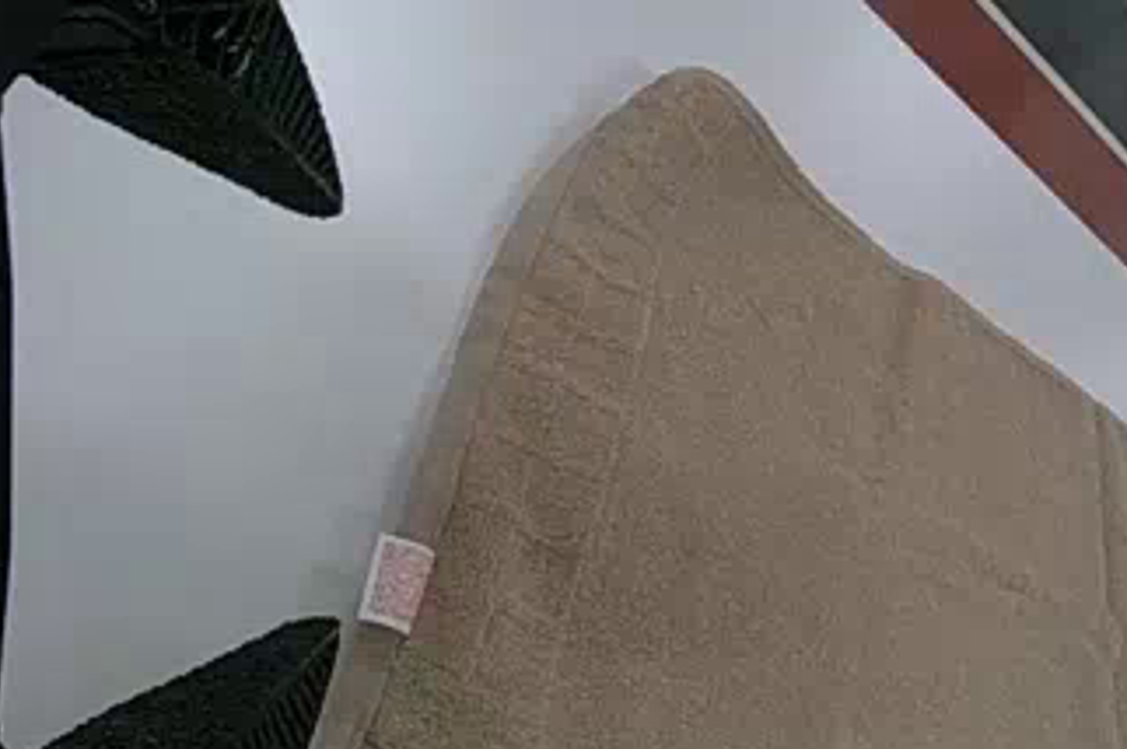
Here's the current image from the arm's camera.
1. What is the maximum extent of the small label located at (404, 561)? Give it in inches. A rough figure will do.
Around 1 in long.
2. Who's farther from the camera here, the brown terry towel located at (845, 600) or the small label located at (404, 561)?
The brown terry towel.
